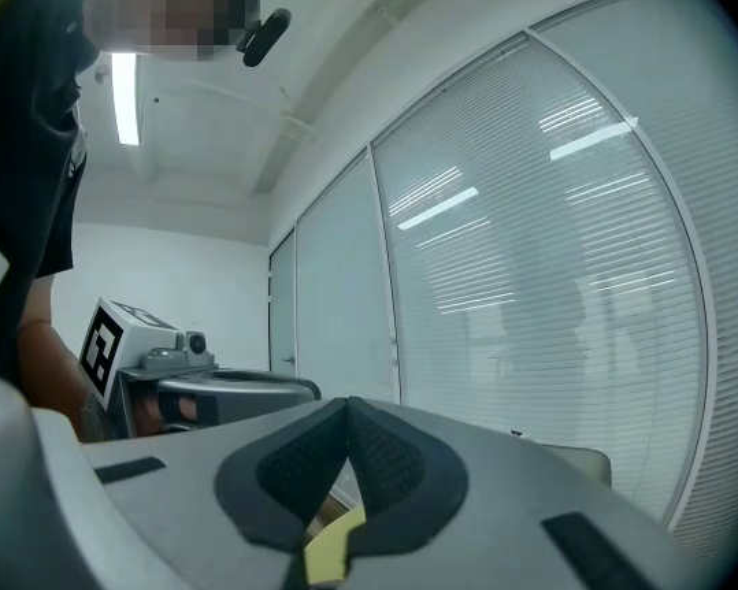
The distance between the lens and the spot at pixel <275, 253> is 2.400 m.
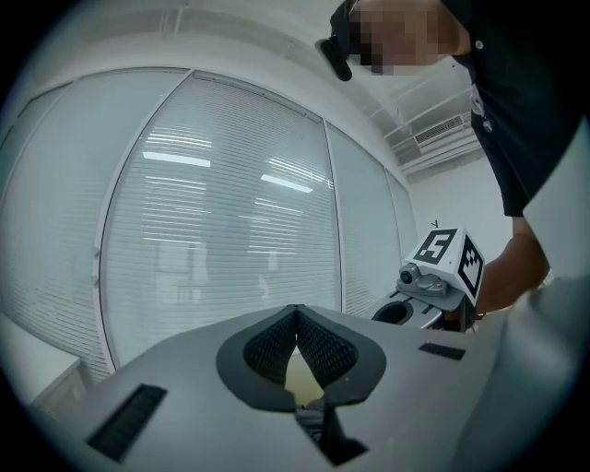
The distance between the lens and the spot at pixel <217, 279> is 0.447 m.
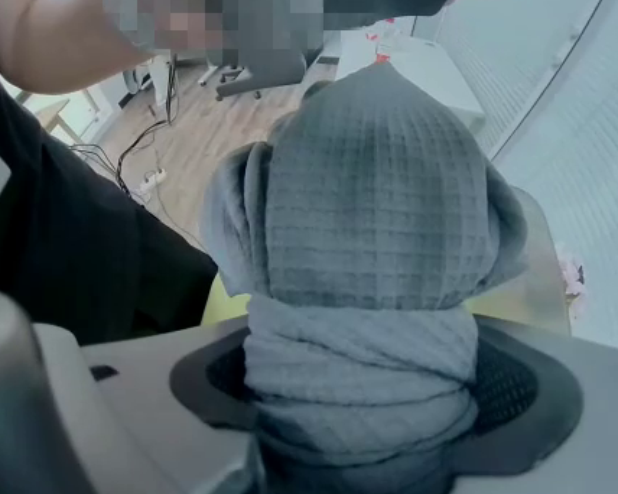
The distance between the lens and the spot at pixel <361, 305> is 0.071 m.
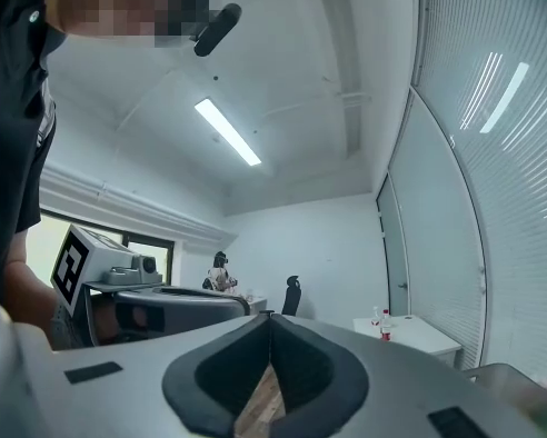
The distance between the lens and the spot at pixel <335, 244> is 2.642 m.
